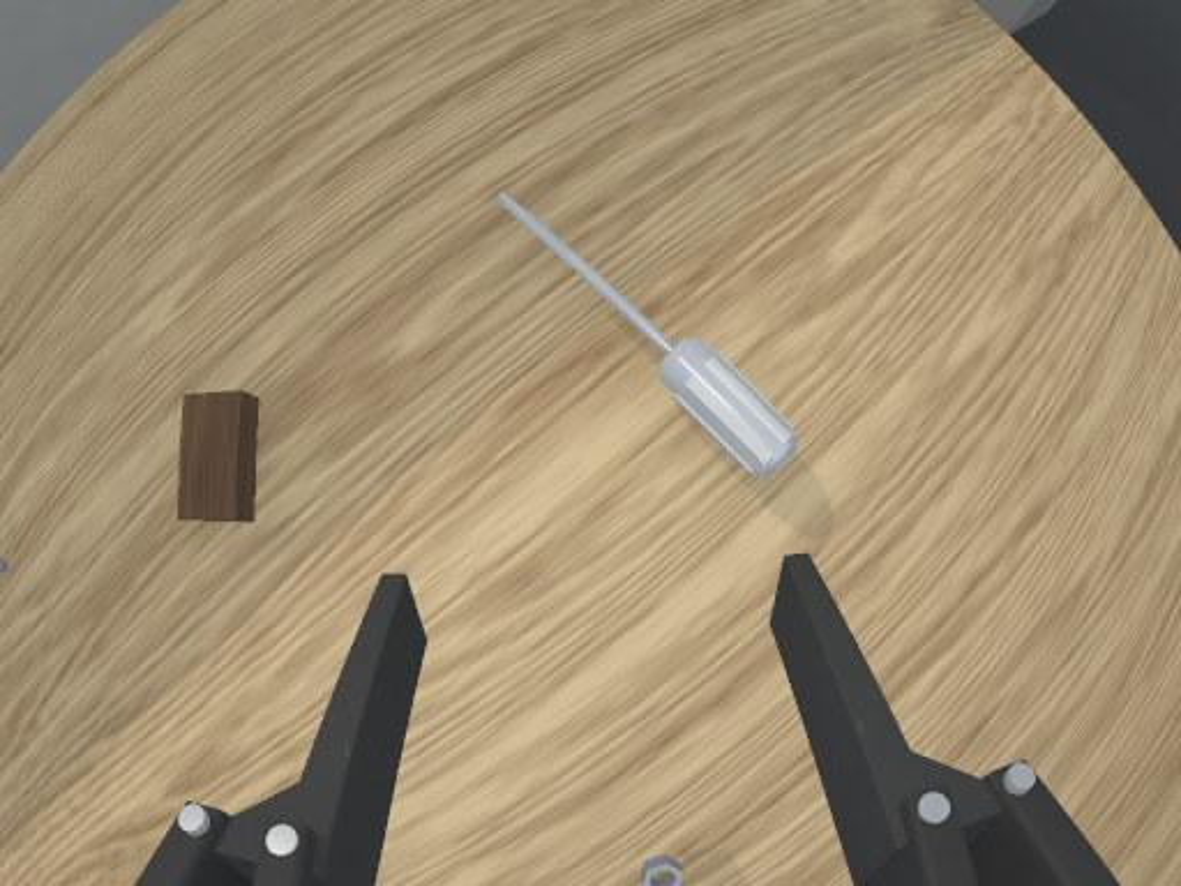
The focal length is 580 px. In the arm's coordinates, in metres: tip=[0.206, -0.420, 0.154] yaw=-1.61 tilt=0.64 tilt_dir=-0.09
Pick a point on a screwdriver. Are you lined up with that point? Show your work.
Screwdriver: at (695, 374)
Where the gripper would land if it went straight down: (586, 573)
Error right in the picture ≈ 0.034 m
Error up in the picture ≈ 0.058 m
Picture right, in the arm's axes = (cos(yaw), sin(yaw)) = (cos(-1.61), sin(-1.61)) = (-0.039, -0.999)
Picture up, in the arm's axes = (-sin(yaw), cos(yaw)) = (0.999, -0.039)
Move = error right * picture right + error up * picture up = 0.034 * (-0.039, -0.999) + 0.058 * (0.999, -0.039) = (0.057, -0.036) m
Goal = tip + move = (0.206, -0.420) + (0.057, -0.036) = (0.263, -0.456) m
Distance to move = sqrt(0.057^2 + (-0.036)^2) = 0.067 m
Lined up (within 0.02 m)? 0.067 >= 0.02, so no
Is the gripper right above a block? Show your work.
Block: at (217, 457)
Where the gripper would land if it went straight down: (586, 573)
Error right in the picture ≈ -0.122 m
Error up in the picture ≈ 0.039 m
Picture right, in the arm's axes = (cos(yaw), sin(yaw)) = (cos(-1.61), sin(-1.61)) = (-0.039, -0.999)
Picture up, in the arm's axes = (-sin(yaw), cos(yaw)) = (0.999, -0.039)
Move = error right * picture right + error up * picture up = -0.122 * (-0.039, -0.999) + 0.039 * (0.999, -0.039) = (0.044, 0.120) m
Goal = tip + move = (0.206, -0.420) + (0.044, 0.120) = (0.250, -0.300) m
Distance to move = sqrt(0.044^2 + 0.120^2) = 0.128 m
Lined up (within 0.02 m)? 0.128 >= 0.02, so no
